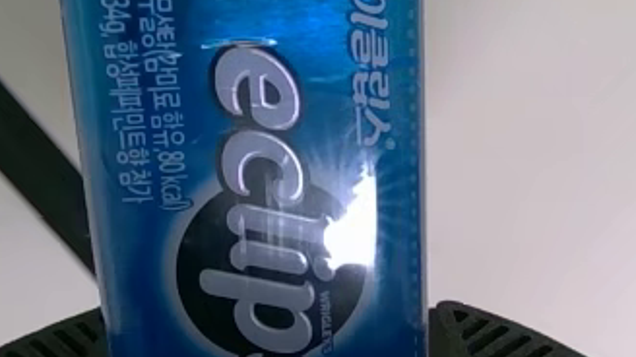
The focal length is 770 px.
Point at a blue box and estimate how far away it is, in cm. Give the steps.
Position in the image: (247, 68)
Endpoints: (99, 265), (421, 260)
Apparent size = √((421 − 99)² + (265 − 260)²) = 322 px
True size ≈ 3.5 cm
Depth = focal length × true size / apparent size = 770 × 3.5 / 322 = 8.4 cm
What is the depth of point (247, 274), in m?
0.084
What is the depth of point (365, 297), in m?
0.086
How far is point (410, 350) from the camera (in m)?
0.089
